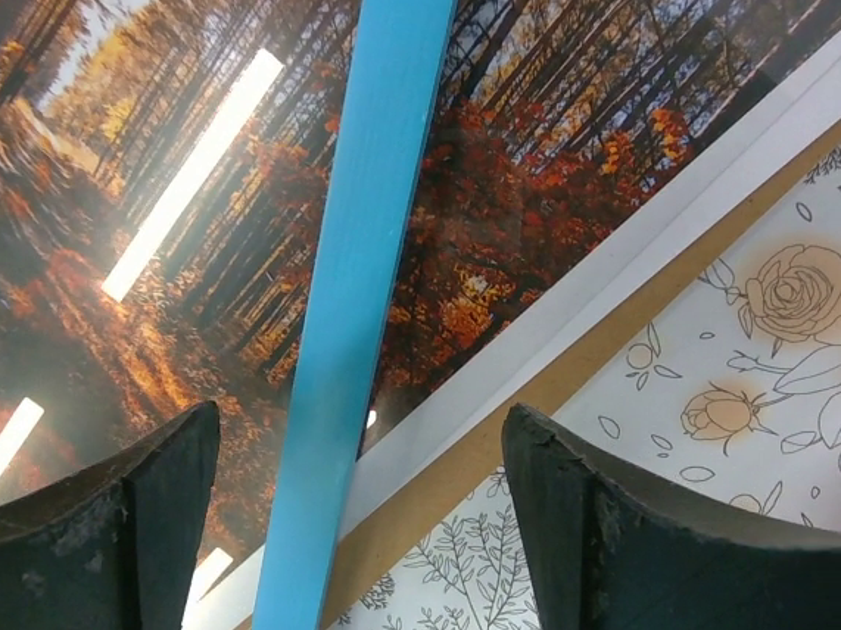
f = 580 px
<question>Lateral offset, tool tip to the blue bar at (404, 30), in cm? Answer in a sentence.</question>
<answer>For the fingers to line up with the blue bar at (404, 30), the hand should shift 1.1 cm right.</answer>
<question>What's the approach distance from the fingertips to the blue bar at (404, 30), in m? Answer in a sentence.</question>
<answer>Measured along the approach axis, the fingertips are short of the blue bar at (404, 30) by 0.053 m.</answer>
